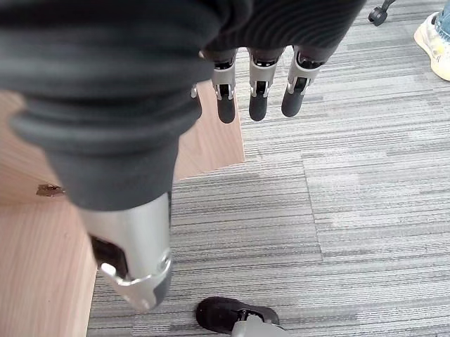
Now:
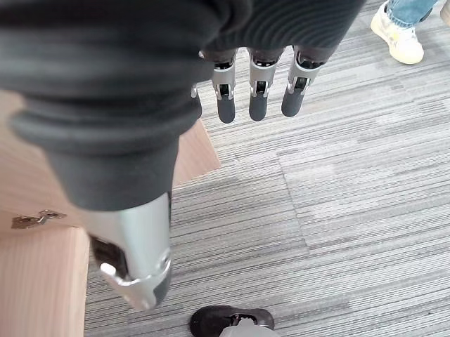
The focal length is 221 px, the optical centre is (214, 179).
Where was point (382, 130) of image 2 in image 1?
[413, 146]
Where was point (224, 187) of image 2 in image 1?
[244, 182]
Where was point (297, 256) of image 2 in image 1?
[310, 261]
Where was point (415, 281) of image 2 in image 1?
[426, 303]
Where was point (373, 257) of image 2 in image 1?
[387, 273]
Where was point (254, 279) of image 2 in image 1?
[264, 277]
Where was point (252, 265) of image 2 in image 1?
[263, 263]
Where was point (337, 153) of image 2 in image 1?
[364, 163]
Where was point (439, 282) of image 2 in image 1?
[449, 306]
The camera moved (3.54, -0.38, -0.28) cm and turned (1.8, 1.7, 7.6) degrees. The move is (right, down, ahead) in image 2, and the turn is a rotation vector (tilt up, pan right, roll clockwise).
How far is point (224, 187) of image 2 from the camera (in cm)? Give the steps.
Same point in image 1: (244, 182)
Lens distortion: small
With the camera's turn undone = (244, 182) rotated by (-1.8, -1.7, -7.6) degrees = (238, 185)
Disparity in x = 238 − 224 = 14 px
Pixels from centre = 238 − 214 = 24 px
Depth = (focal length × move right − pixels from centre × move ahead) / disparity = (221 × 3.54 − 24 × (-0.28)) / 14 = (782.34 − (-6.72)) / 14 = 789.06 / 14 = 56.4 cm
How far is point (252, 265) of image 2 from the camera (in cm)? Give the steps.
Same point in image 1: (263, 263)
Lens distortion: small
With the camera's turn undone = (263, 263) rotated by (-1.8, -1.7, -7.6) degrees = (268, 264)
Disparity in x = 268 − 252 = 16 px
Pixels from centre = 268 − 214 = 54 px
Depth = (focal length × move right − pixels from centre × move ahead) / disparity = (221 × 3.54 − 54 × (-0.28)) / 16 = (782.34 − (-15.12)) / 16 = 797.46 / 16 = 49.8 cm
